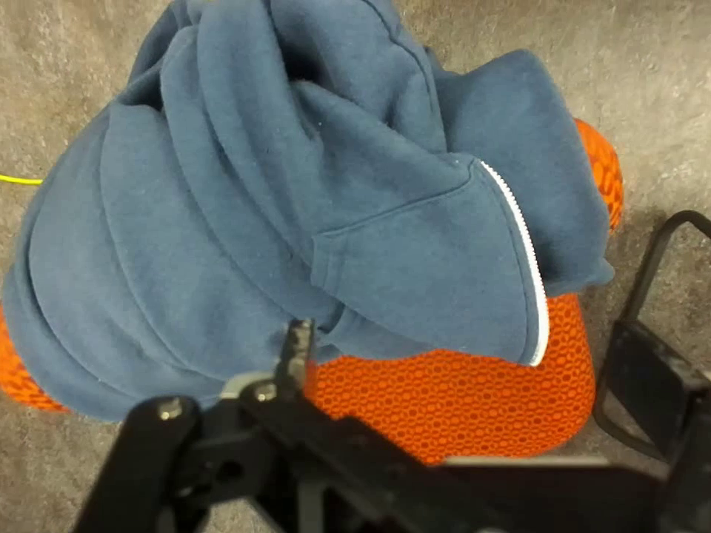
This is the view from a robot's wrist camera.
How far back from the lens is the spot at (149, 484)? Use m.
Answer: 0.088m.
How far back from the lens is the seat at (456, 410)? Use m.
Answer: 0.823m.
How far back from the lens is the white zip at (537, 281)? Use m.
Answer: 0.273m.
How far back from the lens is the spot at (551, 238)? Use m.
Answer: 0.296m.
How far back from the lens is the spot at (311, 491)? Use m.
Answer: 0.096m.
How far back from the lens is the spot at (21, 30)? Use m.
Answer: 1.234m.
